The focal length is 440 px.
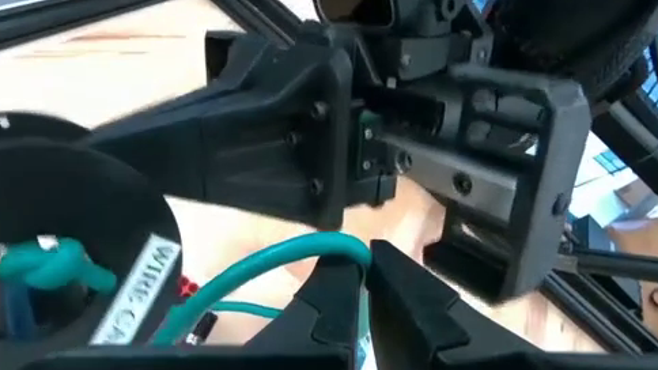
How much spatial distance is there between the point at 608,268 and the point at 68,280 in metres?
0.539

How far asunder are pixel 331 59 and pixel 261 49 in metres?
0.044

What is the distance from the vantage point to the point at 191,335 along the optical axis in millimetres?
269

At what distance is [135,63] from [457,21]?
34.7cm

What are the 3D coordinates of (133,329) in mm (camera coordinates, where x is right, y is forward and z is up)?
(-49, 108, -36)

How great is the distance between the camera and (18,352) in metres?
0.091

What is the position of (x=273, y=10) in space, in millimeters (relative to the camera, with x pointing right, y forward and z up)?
(-71, 557, 223)

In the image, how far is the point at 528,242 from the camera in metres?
0.102

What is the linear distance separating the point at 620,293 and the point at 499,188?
1.995 ft

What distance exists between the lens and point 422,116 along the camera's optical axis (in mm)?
130

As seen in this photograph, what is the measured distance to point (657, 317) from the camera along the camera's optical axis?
3.643 feet

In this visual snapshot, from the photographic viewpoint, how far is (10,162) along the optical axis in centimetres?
8.1

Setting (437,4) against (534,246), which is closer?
(534,246)

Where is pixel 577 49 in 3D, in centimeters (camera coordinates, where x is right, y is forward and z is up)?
(9.2, 16.7, 5.1)

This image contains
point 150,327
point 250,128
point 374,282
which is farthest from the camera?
point 250,128

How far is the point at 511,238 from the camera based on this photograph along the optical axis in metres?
0.104

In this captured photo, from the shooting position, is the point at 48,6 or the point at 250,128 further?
the point at 48,6

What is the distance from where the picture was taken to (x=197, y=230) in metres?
0.344

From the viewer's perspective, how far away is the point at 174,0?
19.45 inches

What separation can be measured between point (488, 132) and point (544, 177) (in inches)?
0.99

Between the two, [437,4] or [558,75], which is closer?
[437,4]

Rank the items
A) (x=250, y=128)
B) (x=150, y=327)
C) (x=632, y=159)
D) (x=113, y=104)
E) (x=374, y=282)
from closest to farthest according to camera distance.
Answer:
(x=374, y=282), (x=150, y=327), (x=250, y=128), (x=113, y=104), (x=632, y=159)

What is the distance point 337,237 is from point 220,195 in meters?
0.054
